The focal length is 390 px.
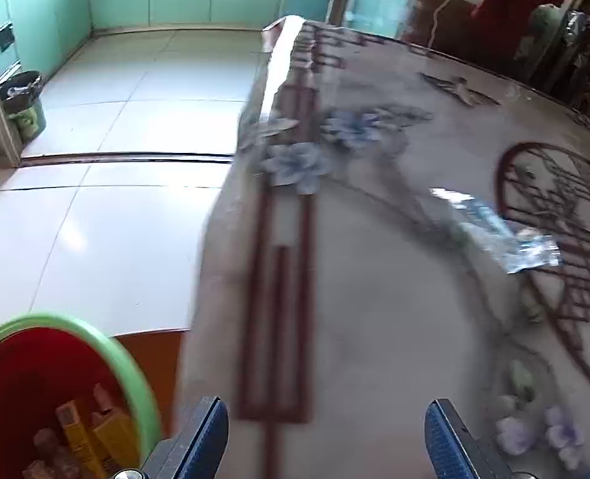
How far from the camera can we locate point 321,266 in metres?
0.271

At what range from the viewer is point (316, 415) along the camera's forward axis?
204 millimetres

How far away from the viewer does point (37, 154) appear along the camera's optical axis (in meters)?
1.418

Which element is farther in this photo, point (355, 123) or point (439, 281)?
point (355, 123)

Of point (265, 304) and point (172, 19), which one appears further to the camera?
point (172, 19)

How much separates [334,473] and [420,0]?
3.953 feet

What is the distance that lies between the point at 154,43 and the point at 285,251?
243.6 cm

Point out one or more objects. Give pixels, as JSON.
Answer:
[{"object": "clear plastic wrapper", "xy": [502, 235]}]

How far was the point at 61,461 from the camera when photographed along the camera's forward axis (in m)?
0.347

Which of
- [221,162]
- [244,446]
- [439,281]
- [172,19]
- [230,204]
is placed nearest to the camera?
[244,446]

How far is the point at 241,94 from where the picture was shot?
1.782 metres

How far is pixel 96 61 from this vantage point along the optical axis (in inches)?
77.64

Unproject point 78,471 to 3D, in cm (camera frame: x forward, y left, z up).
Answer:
(33.8, 26.0, -25.4)

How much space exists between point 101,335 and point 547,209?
0.464 m

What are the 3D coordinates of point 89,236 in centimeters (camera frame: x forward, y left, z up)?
(117.9, 69.3, 3.5)

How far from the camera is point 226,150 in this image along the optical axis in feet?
4.941

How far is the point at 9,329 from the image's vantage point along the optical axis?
0.285m

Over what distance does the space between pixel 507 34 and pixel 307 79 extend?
0.886m
